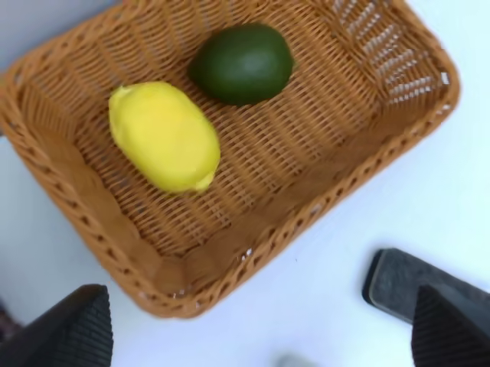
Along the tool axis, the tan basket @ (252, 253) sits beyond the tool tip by 155 millimetres.
